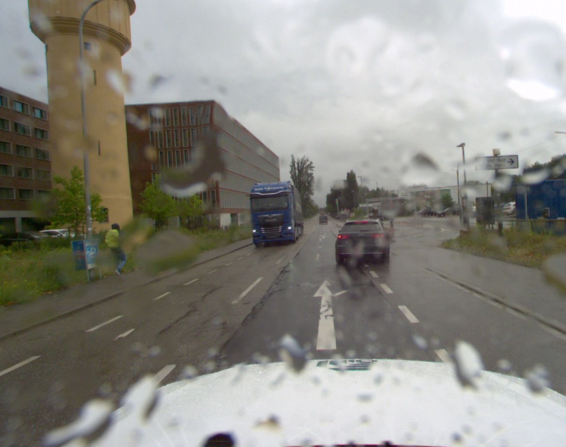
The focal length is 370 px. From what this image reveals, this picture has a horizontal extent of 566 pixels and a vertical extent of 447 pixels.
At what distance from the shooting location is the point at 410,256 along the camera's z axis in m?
12.8

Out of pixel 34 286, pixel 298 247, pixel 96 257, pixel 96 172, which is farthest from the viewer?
pixel 96 172

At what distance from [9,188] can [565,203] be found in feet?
209

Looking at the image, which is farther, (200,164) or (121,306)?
(200,164)

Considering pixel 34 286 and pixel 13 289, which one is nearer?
pixel 13 289

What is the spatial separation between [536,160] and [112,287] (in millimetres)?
14166

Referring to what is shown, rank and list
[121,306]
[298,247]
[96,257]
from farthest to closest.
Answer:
[298,247], [96,257], [121,306]

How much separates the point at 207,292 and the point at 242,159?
73243 mm

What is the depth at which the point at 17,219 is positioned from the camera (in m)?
57.2

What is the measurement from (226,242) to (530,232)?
68.4 feet

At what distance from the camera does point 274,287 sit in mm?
8455

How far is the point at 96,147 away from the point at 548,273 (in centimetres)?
5359

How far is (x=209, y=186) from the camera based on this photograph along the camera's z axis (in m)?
63.7

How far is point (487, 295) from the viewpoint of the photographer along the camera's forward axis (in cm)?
606

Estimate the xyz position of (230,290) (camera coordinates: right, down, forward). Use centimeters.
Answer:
(-108, 147, 868)

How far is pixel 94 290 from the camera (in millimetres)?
10420

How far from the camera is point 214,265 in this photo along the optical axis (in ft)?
50.3

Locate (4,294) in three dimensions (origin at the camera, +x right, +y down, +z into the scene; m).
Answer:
(-5.99, 1.54, 9.38)

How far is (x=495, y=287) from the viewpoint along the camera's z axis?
21.7ft

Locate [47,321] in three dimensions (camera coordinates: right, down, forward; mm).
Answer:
(-4223, 1775, 7728)

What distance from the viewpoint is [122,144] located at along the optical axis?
5483 centimetres

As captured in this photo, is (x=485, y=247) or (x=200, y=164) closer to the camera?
(x=485, y=247)

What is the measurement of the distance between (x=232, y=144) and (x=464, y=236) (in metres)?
61.8
